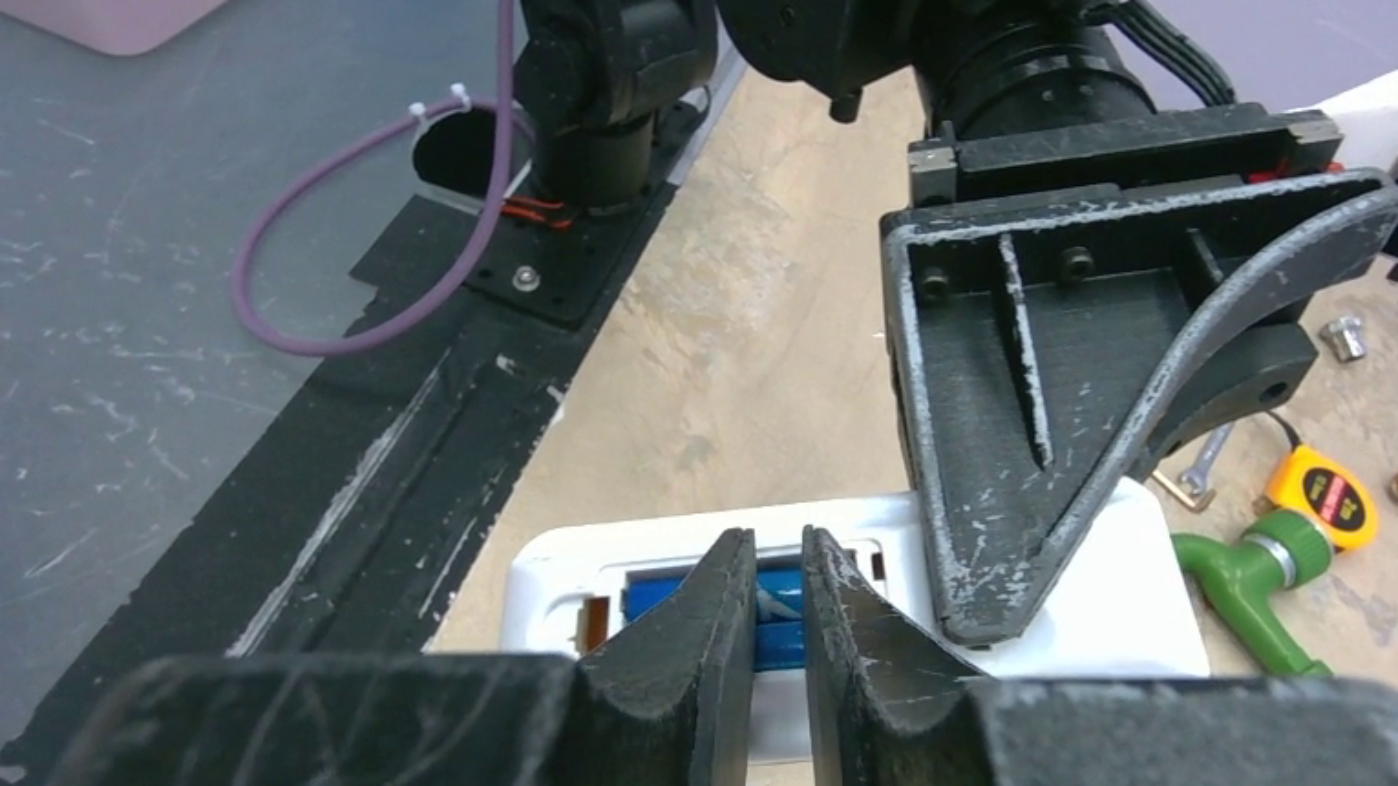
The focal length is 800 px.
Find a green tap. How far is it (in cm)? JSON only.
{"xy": [1283, 552], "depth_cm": 40.2}
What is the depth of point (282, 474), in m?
0.34
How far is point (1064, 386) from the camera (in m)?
0.15
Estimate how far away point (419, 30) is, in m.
0.51
